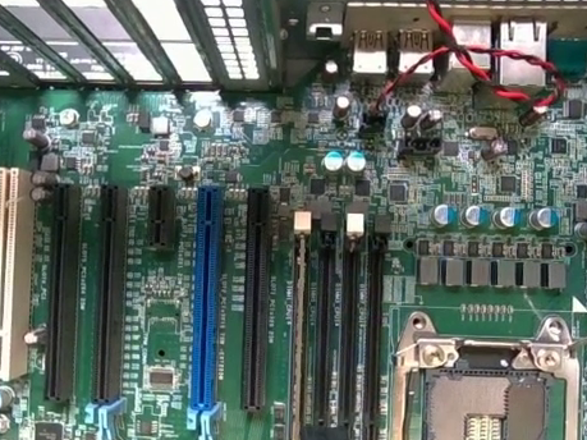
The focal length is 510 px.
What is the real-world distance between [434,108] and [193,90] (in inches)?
4.07

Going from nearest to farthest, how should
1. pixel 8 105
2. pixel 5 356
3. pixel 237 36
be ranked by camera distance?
pixel 237 36 → pixel 5 356 → pixel 8 105

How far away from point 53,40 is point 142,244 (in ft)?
0.278

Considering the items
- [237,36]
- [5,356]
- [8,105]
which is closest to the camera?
[237,36]

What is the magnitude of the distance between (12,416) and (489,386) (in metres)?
0.203

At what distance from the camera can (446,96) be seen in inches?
8.59

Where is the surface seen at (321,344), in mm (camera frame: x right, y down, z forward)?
(12, 52, 207)

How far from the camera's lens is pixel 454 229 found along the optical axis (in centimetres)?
21.3

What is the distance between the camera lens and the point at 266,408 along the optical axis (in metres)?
0.207

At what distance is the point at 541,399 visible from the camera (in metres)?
0.204

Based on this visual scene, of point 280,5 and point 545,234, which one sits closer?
point 280,5

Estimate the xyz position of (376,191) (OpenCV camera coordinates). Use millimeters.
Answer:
(35, -12, 215)

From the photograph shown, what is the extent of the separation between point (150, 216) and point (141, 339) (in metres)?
0.053

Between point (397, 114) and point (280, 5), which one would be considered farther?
point (397, 114)

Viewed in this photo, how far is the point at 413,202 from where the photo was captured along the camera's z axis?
21.4 centimetres

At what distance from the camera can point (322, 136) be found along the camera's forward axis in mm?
218

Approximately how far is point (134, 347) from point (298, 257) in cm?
8.0

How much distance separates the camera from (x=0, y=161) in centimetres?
21.8

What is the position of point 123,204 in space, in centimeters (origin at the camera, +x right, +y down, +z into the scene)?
(-7.2, -0.7, 21.2)

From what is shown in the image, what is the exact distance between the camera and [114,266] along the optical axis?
208 mm

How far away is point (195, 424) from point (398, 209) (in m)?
0.120

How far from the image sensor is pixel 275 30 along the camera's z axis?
173 millimetres

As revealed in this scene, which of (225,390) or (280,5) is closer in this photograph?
(280,5)
